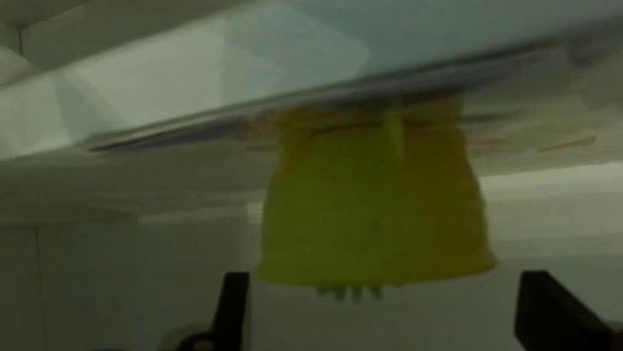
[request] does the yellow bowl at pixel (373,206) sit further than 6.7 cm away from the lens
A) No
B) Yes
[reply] B
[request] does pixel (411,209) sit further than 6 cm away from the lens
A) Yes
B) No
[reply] A
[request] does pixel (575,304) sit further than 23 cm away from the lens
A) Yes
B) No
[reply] B
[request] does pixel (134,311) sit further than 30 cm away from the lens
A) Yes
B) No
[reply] A
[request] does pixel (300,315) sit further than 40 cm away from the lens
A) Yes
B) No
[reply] A
